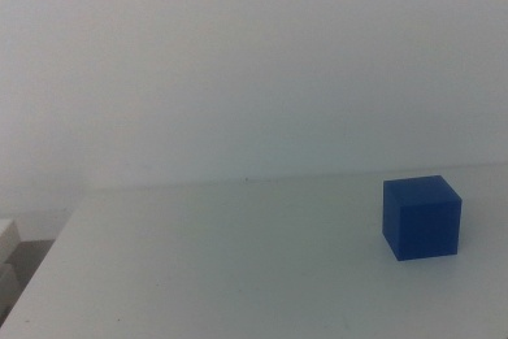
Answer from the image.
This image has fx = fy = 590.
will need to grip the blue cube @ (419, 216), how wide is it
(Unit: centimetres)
6.4 centimeters.
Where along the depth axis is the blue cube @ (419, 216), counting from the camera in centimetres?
45.6 centimeters.
